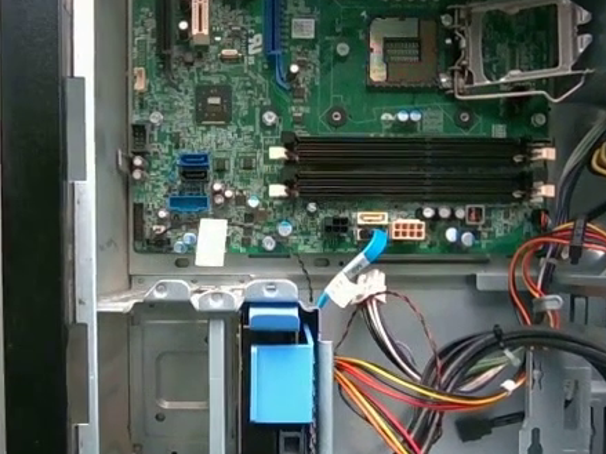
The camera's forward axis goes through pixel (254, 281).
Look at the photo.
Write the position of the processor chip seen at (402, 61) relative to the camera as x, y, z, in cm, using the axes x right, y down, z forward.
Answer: (8.6, -12.8, 31.4)
